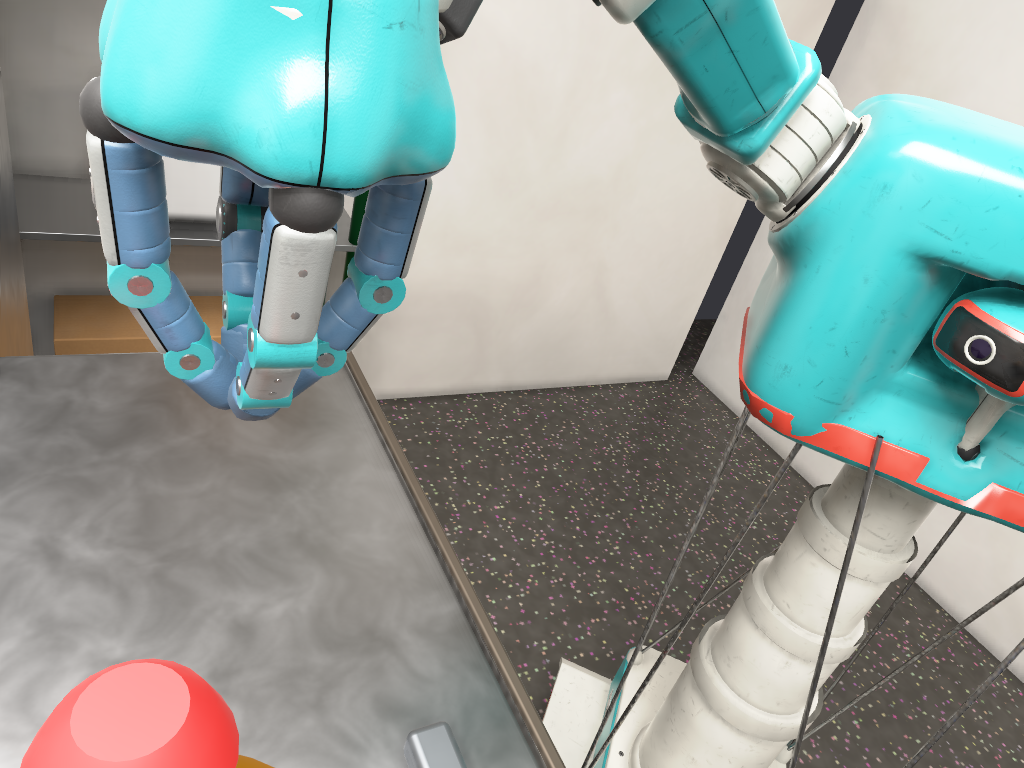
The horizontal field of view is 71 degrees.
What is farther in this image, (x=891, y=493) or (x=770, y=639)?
(x=770, y=639)

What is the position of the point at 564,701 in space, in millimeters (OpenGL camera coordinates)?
(95, -574, -1307)

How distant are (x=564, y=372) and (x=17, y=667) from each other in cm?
205.1

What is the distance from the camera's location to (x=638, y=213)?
216.6cm

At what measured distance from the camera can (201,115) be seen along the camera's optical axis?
0.142 meters

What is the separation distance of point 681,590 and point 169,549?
1479mm

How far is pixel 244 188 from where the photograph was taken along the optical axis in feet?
0.706

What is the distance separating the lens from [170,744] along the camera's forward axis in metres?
0.160

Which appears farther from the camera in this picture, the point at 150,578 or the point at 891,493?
the point at 891,493

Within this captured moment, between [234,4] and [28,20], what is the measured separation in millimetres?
1511

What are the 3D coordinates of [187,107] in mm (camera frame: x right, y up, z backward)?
(-63, 54, -141)

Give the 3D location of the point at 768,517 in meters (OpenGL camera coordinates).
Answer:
(0.764, -0.397, -2.152)

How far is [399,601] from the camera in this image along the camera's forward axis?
1.863 ft

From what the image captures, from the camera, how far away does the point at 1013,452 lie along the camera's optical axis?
64.9cm

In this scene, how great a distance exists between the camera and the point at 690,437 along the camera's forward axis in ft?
7.914

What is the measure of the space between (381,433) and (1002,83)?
6.267 feet

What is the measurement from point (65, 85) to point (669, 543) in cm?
170.6

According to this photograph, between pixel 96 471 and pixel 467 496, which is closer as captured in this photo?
pixel 96 471

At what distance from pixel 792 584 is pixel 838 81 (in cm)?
189.6

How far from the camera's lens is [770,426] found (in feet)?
2.258

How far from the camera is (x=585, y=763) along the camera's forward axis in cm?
100.9

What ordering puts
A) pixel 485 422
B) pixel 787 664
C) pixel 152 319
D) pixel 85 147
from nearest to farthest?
pixel 152 319, pixel 787 664, pixel 85 147, pixel 485 422

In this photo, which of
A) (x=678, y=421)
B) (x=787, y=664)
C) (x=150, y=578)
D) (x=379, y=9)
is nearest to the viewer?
(x=379, y=9)
